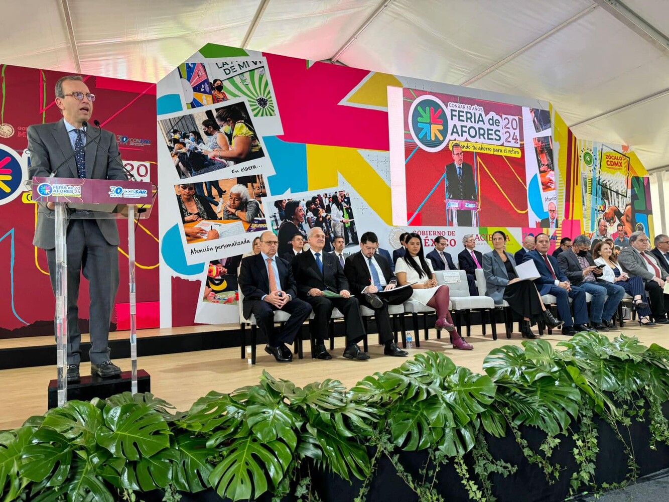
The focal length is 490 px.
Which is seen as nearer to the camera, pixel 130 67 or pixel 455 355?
pixel 455 355

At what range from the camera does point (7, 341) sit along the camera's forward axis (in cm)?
488

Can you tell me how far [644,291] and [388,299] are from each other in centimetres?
362

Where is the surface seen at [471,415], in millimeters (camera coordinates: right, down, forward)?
(421, 507, 1513)

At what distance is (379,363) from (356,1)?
5038 mm

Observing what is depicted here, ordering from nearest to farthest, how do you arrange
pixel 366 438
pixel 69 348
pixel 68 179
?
pixel 366 438
pixel 68 179
pixel 69 348

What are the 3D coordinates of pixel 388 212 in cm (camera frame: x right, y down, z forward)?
(73, -53, 671)

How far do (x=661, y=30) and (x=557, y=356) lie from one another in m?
7.08

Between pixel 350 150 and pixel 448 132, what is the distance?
1725 mm

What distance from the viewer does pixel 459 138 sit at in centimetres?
737

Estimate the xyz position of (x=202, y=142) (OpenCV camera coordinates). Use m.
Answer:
(-1.54, -1.27, 5.73)

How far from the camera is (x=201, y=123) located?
18.9ft

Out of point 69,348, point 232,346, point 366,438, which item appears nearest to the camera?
point 366,438

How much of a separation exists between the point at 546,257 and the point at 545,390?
426 cm

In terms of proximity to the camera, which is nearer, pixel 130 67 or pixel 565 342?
pixel 565 342

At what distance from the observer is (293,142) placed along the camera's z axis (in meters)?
6.21

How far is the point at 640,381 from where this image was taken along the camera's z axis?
76.2 inches

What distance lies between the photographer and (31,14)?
4.97 metres

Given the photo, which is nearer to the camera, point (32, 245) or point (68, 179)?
point (68, 179)

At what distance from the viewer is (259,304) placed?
397 centimetres

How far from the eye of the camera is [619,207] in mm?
9391

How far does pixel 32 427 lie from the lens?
1.21 metres

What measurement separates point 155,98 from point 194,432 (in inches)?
213
